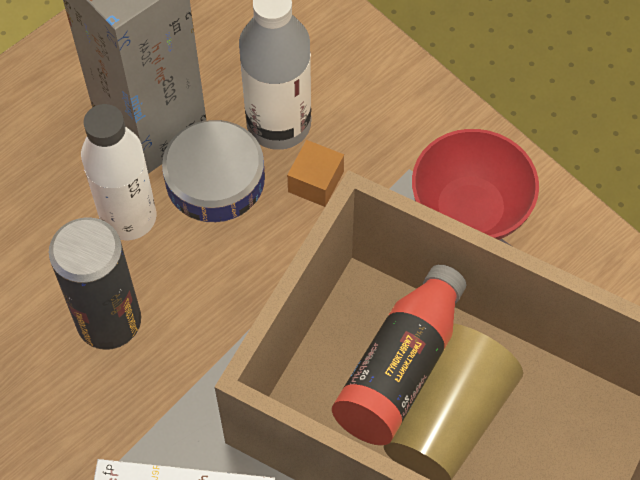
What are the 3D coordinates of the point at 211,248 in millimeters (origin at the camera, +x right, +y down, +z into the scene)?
(-91, 7, 1166)

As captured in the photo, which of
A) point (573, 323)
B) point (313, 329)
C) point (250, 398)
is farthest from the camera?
point (313, 329)

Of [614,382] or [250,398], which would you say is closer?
[250,398]

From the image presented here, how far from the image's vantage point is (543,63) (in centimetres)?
233.0

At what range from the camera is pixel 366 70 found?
1247 millimetres

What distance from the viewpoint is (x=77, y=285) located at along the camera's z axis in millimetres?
1014

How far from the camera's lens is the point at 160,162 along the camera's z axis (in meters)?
1.199

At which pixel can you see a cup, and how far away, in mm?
(455,405), 1020 mm

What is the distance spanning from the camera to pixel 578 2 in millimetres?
2387

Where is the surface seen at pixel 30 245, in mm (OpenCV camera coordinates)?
(-242, 5, 1168)

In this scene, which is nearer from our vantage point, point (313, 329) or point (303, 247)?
point (303, 247)

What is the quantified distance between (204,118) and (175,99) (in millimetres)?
60

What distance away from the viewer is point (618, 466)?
3.520 ft

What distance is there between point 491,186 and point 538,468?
0.249m

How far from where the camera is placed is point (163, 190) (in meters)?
1.192

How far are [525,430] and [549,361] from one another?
0.062 metres

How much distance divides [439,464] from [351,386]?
93 mm

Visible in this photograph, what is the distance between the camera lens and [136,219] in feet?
3.751
